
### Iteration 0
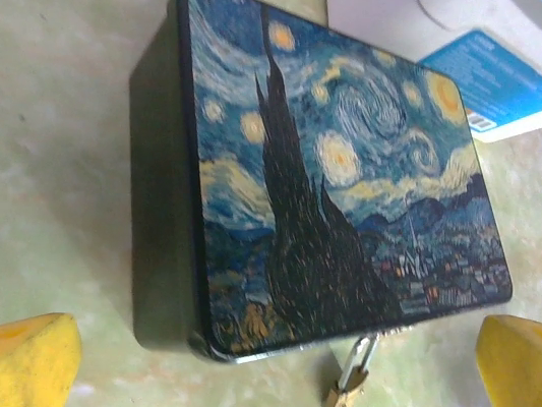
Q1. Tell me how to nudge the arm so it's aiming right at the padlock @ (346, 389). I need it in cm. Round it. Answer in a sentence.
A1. The planar move that aligns the end effector with the padlock @ (346, 389) is 4 cm to the right and 16 cm down.


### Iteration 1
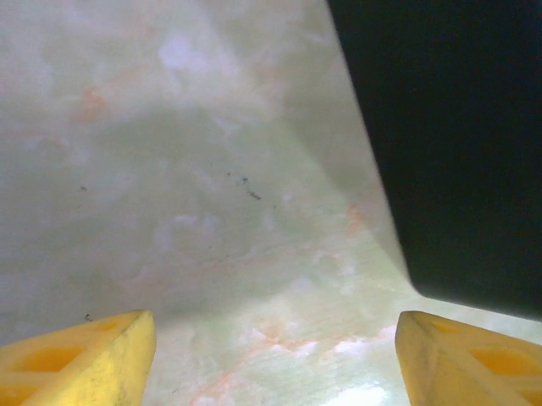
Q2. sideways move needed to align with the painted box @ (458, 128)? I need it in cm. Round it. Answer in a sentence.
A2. For the fingers to line up with the painted box @ (458, 128), the hand should shift 6 cm to the right.

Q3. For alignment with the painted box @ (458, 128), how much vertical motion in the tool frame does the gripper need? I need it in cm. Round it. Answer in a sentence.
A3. The gripper-frame vertical offset from the gripper line to the painted box @ (458, 128) comes out to 4 cm up.

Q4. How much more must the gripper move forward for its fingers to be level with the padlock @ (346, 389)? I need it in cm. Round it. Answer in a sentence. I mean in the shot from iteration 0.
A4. In the gripper's forward direction, the gap from the tips to the padlock @ (346, 389) measures 9 cm.

